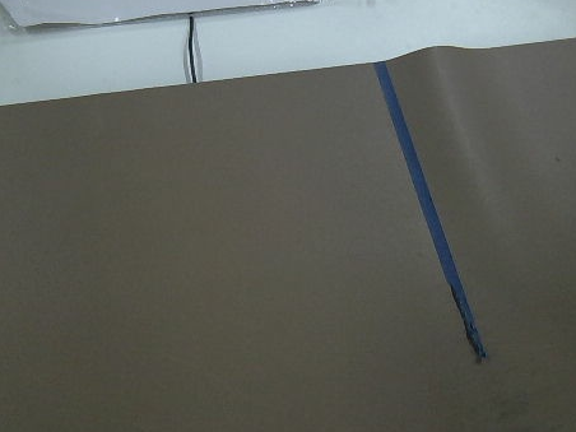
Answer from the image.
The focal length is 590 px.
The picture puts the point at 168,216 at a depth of 43 cm.
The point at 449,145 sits 47 cm from the camera.
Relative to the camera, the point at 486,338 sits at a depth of 41 cm.
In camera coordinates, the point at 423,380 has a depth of 40 cm.
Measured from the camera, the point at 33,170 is 43 cm away.
